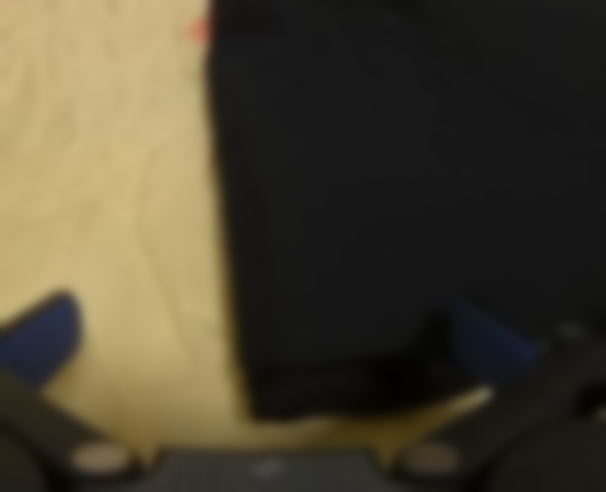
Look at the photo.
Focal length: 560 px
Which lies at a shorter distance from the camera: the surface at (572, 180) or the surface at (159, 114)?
the surface at (572, 180)
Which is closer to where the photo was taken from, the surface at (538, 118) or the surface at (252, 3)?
the surface at (538, 118)
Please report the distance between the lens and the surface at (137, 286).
approximately 21.2 cm
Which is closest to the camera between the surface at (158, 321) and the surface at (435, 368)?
the surface at (435, 368)
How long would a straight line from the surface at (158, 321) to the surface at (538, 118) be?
approximately 17.7 cm
